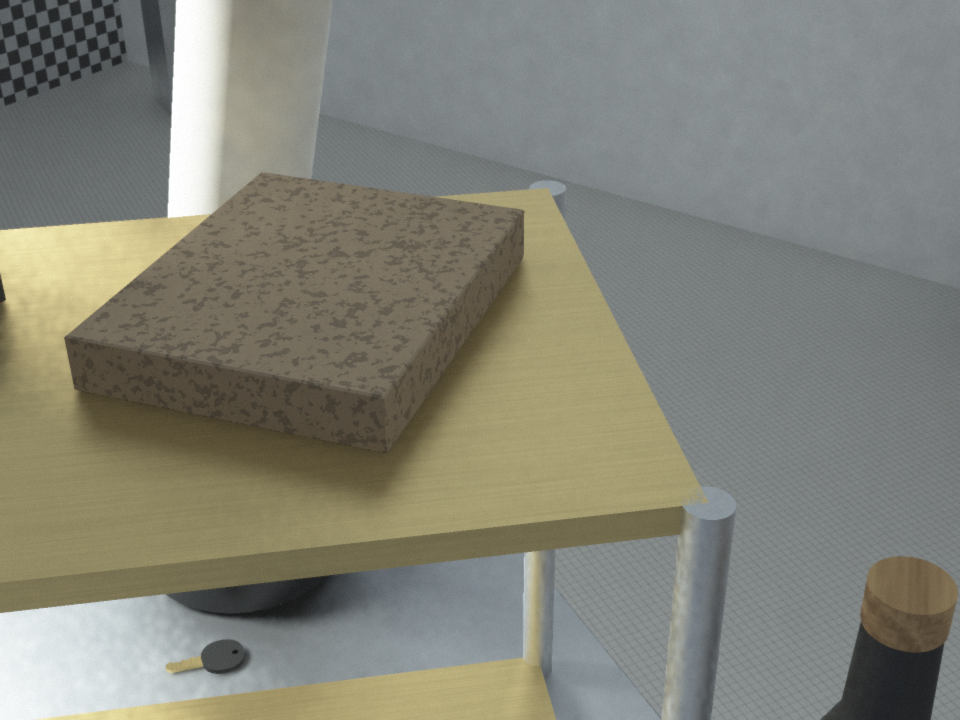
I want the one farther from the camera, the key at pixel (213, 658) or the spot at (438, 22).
spot at (438, 22)

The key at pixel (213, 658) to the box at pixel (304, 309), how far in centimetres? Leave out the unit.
40.5

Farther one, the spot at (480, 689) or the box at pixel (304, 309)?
spot at (480, 689)

